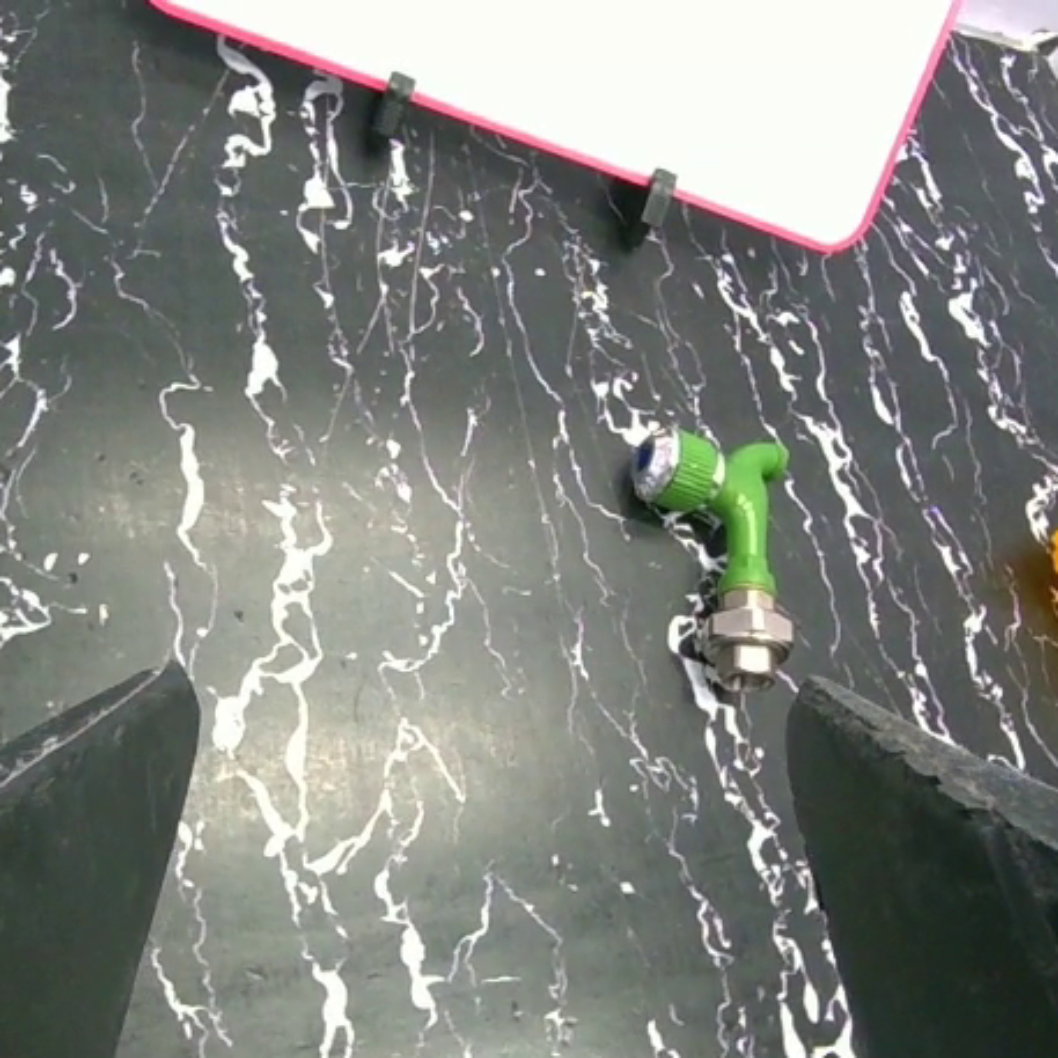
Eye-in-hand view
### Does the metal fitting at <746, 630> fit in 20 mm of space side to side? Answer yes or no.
No.

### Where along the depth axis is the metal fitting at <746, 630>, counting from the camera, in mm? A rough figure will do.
Its depth is about 450 mm.

